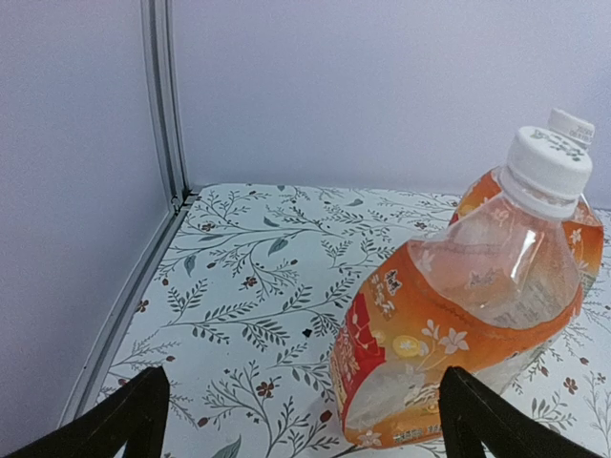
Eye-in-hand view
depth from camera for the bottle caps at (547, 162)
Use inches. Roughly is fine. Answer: around 3 inches
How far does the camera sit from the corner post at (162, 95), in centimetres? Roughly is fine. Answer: around 39 centimetres
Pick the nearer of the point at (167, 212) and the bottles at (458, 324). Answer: the bottles at (458, 324)
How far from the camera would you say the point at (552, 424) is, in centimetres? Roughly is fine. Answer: around 17 centimetres
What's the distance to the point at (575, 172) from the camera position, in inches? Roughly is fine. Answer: around 3 inches
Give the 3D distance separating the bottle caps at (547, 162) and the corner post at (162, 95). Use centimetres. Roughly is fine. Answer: around 44 centimetres
